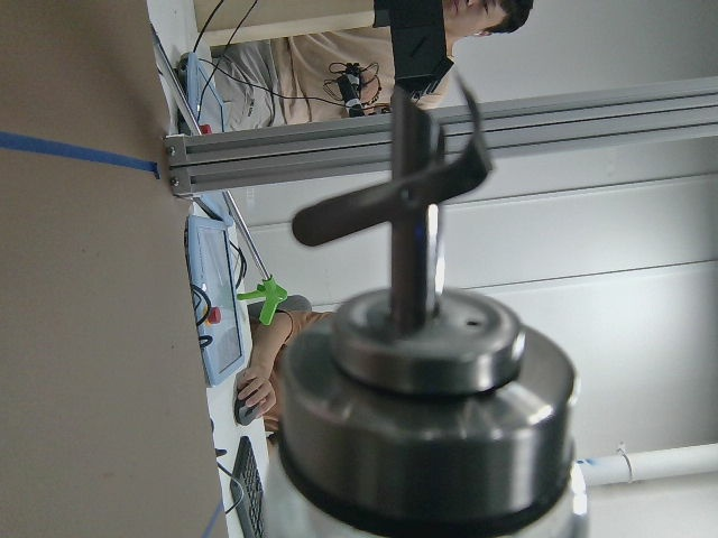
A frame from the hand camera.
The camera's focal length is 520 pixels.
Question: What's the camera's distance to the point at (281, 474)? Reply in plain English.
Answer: About 6.8in.

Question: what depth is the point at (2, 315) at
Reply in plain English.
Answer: The camera is 11.5in from the point at (2, 315).

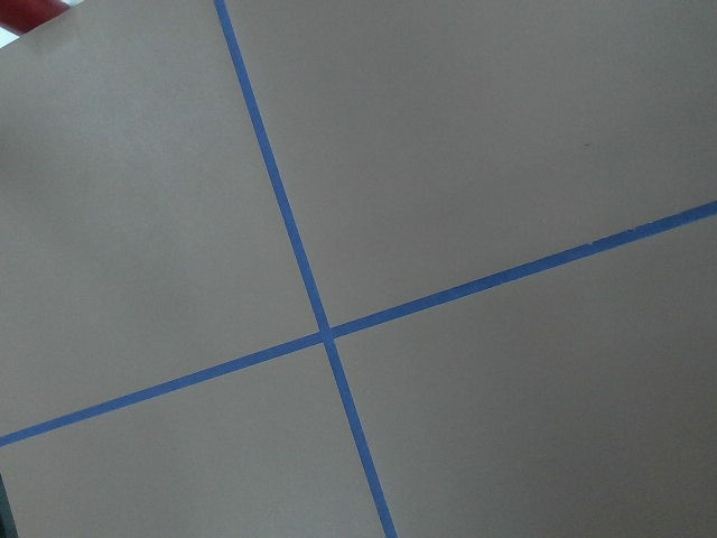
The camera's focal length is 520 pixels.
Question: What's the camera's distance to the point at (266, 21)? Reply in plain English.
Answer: About 19.1in.

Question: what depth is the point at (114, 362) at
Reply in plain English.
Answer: The camera is 20.7in from the point at (114, 362).

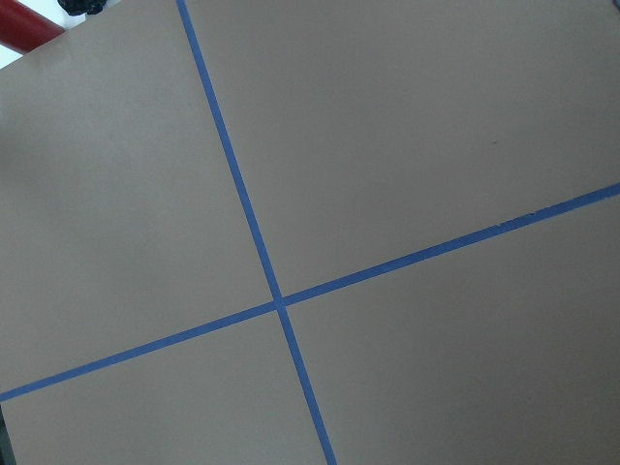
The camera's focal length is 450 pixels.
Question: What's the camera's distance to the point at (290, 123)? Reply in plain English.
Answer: About 19.1in.

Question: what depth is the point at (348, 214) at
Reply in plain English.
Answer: The camera is 18.5in from the point at (348, 214).

